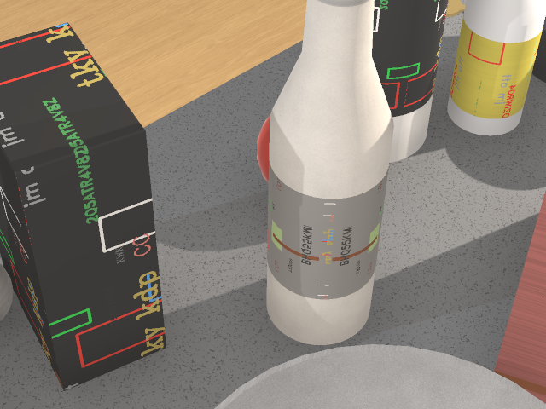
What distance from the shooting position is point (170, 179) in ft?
2.18

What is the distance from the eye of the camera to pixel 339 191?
487 millimetres

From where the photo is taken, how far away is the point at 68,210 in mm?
463

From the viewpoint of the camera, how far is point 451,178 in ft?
2.19

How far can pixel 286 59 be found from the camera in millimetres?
757

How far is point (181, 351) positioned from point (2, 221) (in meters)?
0.12

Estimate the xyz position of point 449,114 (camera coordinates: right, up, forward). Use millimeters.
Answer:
(122, 63, 713)

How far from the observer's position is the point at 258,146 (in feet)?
2.07

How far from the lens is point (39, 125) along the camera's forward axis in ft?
1.50

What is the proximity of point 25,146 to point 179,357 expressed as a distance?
17.1 centimetres

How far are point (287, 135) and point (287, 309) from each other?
121 millimetres

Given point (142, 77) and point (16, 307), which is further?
point (142, 77)

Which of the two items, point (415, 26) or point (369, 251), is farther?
point (415, 26)

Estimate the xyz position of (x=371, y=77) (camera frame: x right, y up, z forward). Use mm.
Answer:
(45, 58, 466)

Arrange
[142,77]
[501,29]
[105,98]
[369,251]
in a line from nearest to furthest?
[105,98]
[369,251]
[501,29]
[142,77]

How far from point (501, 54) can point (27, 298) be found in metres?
0.33

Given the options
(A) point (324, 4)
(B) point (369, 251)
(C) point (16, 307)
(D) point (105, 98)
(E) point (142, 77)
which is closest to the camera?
(A) point (324, 4)

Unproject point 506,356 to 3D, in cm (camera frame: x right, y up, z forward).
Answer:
(11.4, -7.4, 50.1)

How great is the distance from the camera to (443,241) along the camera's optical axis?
62.9 centimetres

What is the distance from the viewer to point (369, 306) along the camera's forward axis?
58.0cm

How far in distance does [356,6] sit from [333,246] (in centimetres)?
13.3

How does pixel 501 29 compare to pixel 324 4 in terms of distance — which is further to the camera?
pixel 501 29

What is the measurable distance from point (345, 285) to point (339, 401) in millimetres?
69
